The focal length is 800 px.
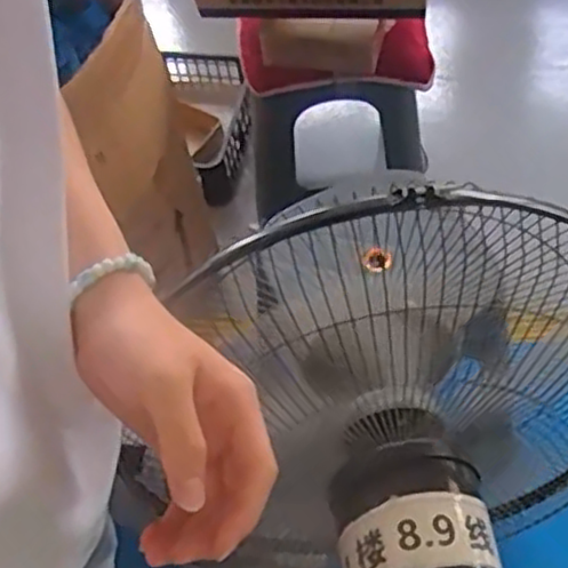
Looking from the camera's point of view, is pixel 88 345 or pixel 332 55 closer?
pixel 88 345

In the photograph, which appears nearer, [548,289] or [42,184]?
[42,184]

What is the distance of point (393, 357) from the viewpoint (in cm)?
59.8

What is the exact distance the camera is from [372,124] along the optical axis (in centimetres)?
203.2

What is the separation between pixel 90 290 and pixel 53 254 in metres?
0.032

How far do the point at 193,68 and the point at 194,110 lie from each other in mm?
134

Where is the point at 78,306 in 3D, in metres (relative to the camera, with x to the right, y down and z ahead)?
(-0.106, 0.012, 0.421)

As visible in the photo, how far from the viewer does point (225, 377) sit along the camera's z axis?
39.5cm

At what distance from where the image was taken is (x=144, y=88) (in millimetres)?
1280

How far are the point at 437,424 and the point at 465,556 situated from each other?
0.105 m

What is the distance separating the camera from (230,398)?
1.285ft

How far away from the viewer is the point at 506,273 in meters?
0.666

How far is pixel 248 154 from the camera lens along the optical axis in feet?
6.592

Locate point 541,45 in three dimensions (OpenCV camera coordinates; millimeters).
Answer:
(808, -750, 2443)

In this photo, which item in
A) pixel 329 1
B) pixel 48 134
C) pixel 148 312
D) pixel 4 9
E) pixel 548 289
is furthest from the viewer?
pixel 329 1

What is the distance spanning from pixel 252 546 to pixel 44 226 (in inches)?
41.86

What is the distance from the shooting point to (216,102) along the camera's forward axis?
2.124 metres

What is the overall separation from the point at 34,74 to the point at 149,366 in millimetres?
141

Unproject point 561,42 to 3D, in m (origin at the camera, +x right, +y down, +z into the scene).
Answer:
(0.832, -0.723, 2.329)

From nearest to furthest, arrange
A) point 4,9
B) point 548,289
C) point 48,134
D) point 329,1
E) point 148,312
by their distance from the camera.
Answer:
point 4,9 → point 48,134 → point 148,312 → point 548,289 → point 329,1

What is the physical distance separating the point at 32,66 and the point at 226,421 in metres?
0.186

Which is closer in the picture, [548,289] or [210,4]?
[548,289]

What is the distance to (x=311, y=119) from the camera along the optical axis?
207.6cm
